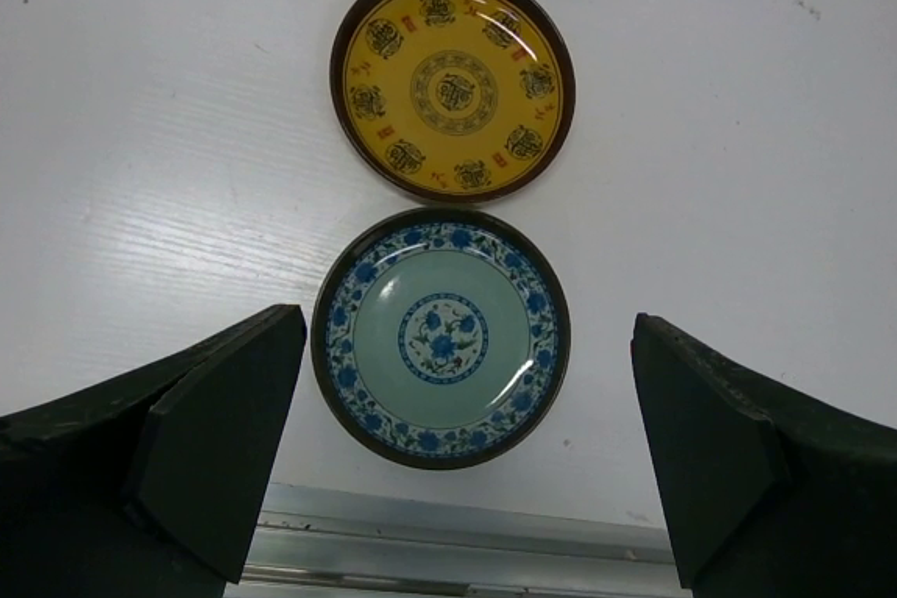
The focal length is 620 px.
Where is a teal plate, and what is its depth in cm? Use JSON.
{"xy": [442, 327], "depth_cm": 36.5}
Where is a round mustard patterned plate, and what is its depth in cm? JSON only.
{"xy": [451, 78], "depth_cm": 38.3}
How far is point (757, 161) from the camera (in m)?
0.430
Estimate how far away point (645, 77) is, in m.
0.417
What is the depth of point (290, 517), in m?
0.340
